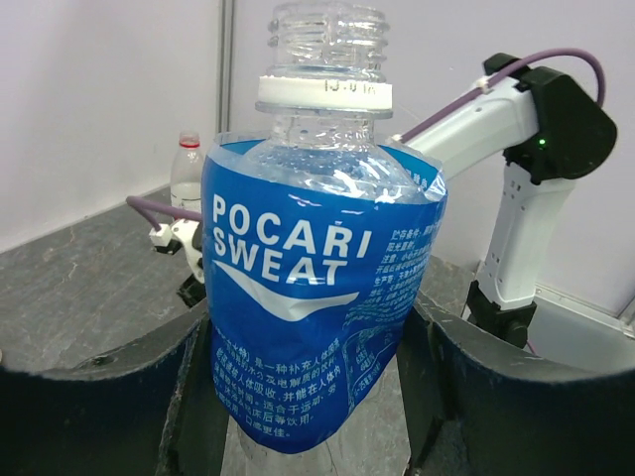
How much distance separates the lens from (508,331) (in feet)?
1.72

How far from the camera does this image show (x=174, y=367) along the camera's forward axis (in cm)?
7.7

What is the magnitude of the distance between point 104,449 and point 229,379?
0.04 metres

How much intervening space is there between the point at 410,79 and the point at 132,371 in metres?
0.81

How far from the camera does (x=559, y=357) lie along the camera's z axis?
0.67 metres

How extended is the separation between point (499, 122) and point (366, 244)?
0.33m

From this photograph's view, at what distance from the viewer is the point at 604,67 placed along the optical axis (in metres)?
0.64

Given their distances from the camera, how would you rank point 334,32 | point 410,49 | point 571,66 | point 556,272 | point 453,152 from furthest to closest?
1. point 556,272
2. point 410,49
3. point 571,66
4. point 453,152
5. point 334,32

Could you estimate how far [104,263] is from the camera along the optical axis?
0.66 m

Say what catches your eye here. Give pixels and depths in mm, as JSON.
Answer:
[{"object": "blue Pocari Sweat label", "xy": [317, 288], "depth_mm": 76}]

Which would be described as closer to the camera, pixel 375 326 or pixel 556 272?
pixel 375 326

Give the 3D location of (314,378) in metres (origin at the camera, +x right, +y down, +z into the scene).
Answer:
(-0.002, 0.031, 0.085)

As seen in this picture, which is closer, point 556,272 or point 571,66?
point 571,66

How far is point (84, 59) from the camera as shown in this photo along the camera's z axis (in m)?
0.67

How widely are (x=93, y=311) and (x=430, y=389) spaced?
607 millimetres

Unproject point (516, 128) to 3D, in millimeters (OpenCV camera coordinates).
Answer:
(178, -102, 356)

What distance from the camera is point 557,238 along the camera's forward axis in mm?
781

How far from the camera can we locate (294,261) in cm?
7.4
